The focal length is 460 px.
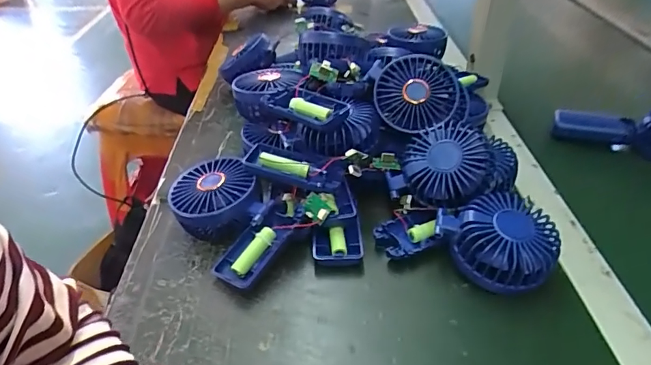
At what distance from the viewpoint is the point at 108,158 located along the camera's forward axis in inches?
42.20

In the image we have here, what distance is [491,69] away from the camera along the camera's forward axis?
2.000ft

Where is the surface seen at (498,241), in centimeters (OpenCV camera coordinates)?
(14.2, 4.9, 37.9)

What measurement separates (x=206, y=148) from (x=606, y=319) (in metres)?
0.46

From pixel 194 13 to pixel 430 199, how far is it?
666 millimetres

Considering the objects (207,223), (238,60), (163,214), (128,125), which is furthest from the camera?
(128,125)

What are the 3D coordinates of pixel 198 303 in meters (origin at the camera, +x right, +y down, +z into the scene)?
(-0.108, 0.103, 0.394)

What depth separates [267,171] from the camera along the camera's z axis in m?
0.44

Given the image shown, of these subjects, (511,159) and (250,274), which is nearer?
(250,274)

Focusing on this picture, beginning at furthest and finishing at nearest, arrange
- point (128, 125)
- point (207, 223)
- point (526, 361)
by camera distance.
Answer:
point (128, 125)
point (207, 223)
point (526, 361)

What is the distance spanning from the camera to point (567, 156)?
0.62m

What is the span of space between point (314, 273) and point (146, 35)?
708mm

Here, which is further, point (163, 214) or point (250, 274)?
point (163, 214)

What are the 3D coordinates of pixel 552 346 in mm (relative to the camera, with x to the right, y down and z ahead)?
(172, 124, 349)

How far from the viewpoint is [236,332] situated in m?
0.37

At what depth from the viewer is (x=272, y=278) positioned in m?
0.41

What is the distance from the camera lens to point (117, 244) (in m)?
0.98

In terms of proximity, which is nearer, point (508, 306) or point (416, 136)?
point (508, 306)

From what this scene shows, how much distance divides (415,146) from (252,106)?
192mm

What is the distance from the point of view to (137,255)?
0.44 metres

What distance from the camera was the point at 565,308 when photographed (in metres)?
0.37

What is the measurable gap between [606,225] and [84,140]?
104.8 centimetres

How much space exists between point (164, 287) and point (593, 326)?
354 mm
